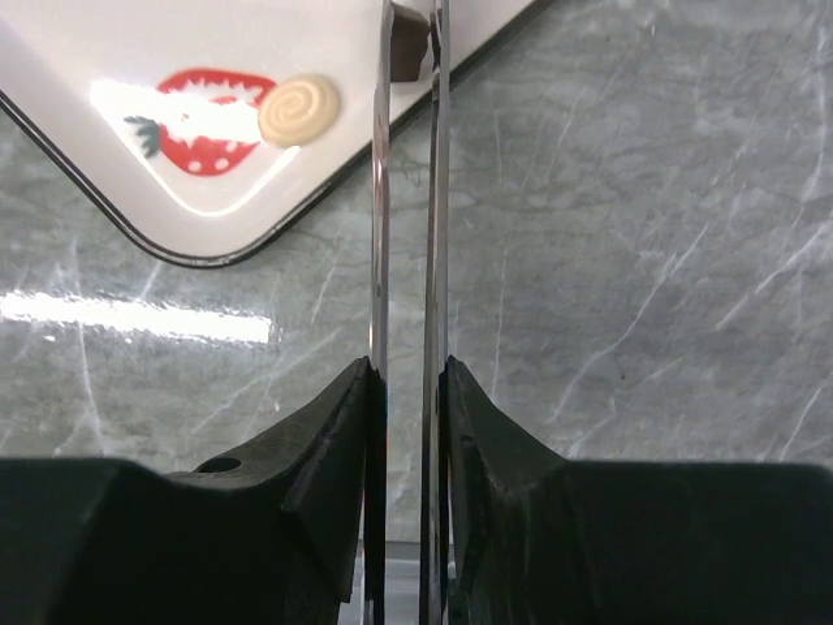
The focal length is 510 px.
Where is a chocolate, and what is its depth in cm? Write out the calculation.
Position in the image: (411, 29)
Endpoints: (391, 42), (427, 44)
Apparent size = √((427 − 391)² + (44 − 42)²) = 36 px
Real size ≈ 1.5 cm
Depth = focal length × real size ÷ apparent size = 510 × 1.5 ÷ 36 = 21.2 cm
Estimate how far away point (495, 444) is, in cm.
8.6
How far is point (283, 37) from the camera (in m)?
0.228
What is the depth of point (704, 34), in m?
0.249
